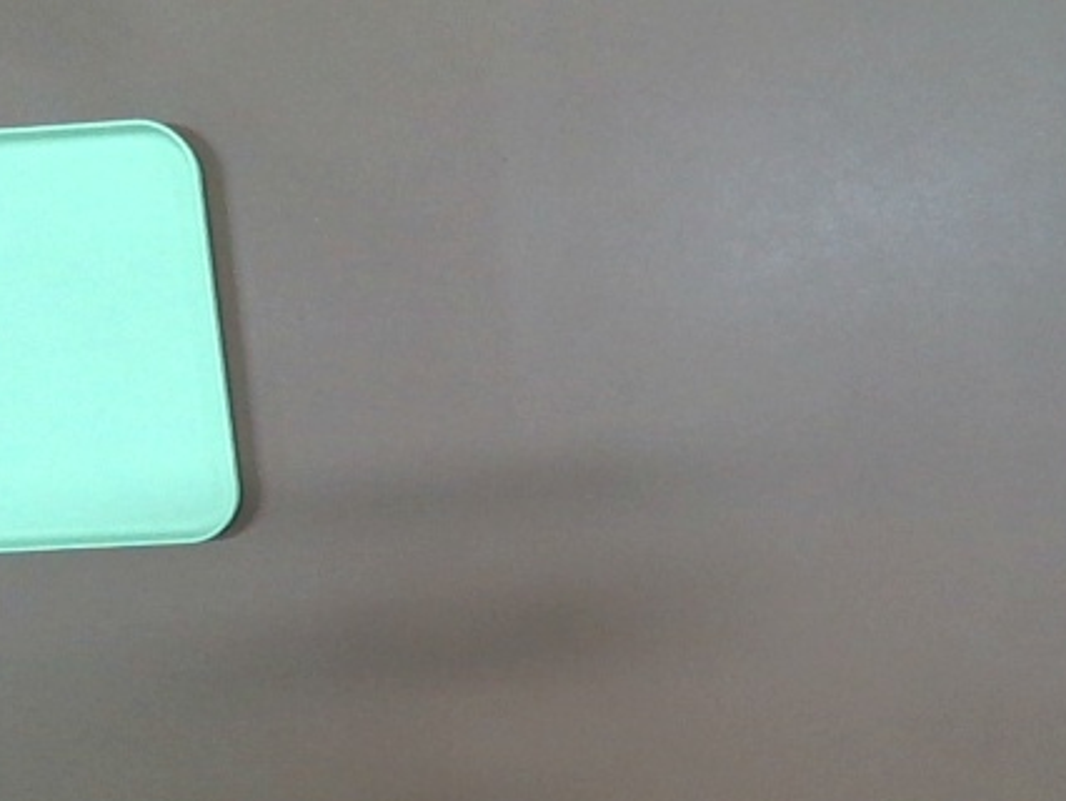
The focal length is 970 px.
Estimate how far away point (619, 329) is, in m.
0.61
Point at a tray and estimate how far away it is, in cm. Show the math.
Location: (38, 351)
Opposite edges: (26, 128), (46, 548)
Apparent size = sqrt((46 - 26)**2 + (548 - 128)**2) = 420 px
Physical size ~ 26.8 cm
Distance from the camera = focal length * physical size / apparent size = 970 * 26.8 / 420 = 61.9 cm
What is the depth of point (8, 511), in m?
0.63
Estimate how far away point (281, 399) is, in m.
0.62
